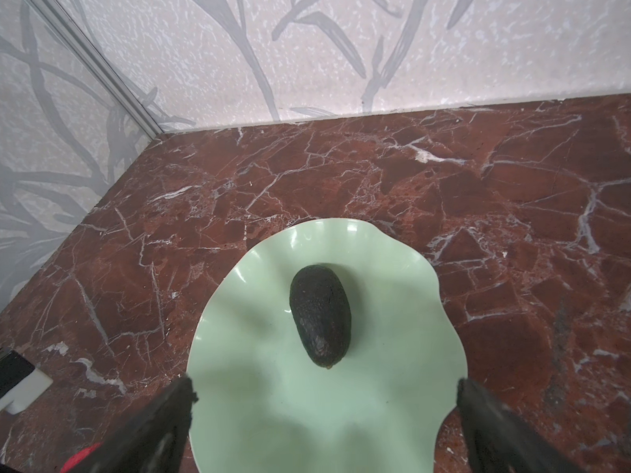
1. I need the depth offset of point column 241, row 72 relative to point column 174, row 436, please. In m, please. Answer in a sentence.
From the viewpoint, point column 241, row 72 is farther than point column 174, row 436 by approximately 0.450 m.
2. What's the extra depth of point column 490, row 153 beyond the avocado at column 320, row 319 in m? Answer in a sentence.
The depth of point column 490, row 153 exceeds that of the avocado at column 320, row 319 by 0.106 m.
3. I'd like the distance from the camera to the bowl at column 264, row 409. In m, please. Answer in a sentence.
The depth at the bowl at column 264, row 409 is 0.245 m.
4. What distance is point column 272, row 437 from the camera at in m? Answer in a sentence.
In this image, the depth of point column 272, row 437 is roughly 0.222 m.
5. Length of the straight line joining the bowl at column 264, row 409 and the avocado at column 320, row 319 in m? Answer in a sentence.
The straight-line distance between the bowl at column 264, row 409 and the avocado at column 320, row 319 is 0.096 m.
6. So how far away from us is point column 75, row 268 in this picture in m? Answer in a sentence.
The camera is separated from point column 75, row 268 by 0.492 m.
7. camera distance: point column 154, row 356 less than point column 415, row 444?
No
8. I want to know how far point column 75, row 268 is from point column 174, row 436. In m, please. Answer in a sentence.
The 3D distance between point column 75, row 268 and point column 174, row 436 comes to 0.566 m.
